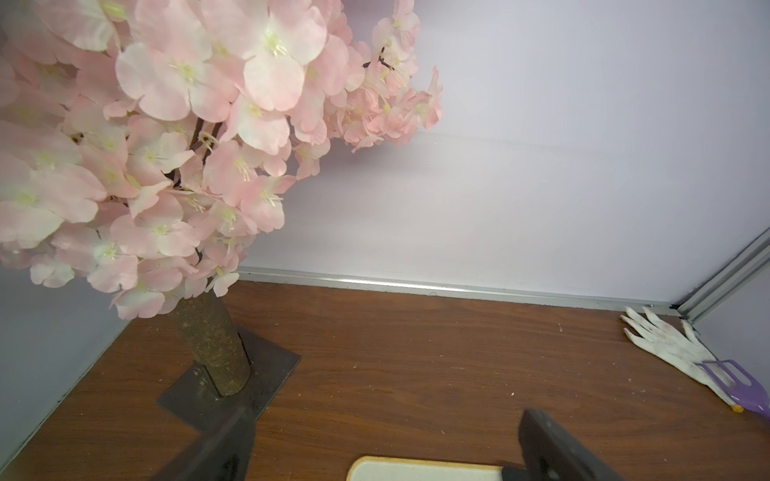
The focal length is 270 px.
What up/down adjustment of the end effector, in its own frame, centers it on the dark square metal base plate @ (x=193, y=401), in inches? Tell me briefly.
Shift 9.8in down.
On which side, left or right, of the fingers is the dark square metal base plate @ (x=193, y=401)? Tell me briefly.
left
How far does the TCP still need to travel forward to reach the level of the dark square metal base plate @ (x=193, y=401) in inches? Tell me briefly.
The dark square metal base plate @ (x=193, y=401): 7.2in.
